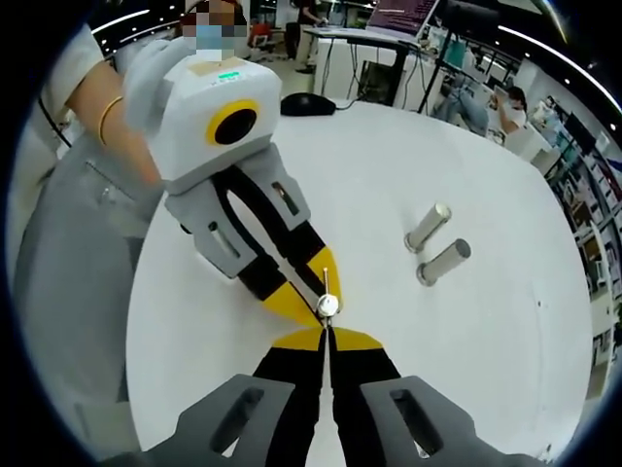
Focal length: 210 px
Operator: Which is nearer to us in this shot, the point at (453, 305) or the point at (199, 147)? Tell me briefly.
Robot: The point at (199, 147) is closer to the camera.
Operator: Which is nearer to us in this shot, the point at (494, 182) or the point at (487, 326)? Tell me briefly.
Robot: The point at (487, 326) is closer to the camera.
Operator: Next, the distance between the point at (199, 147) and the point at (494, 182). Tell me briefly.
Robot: My estimate is 489 mm.
